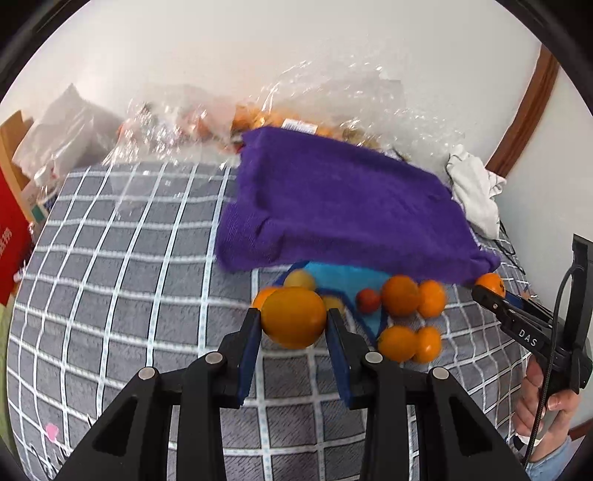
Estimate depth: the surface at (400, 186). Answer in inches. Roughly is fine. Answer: 14 in
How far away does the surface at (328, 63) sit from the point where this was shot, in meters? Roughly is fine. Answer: 0.29 m
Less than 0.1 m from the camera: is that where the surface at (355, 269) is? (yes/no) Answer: no
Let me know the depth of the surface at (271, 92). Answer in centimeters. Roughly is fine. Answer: 32 cm
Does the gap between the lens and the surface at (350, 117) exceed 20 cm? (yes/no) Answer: yes
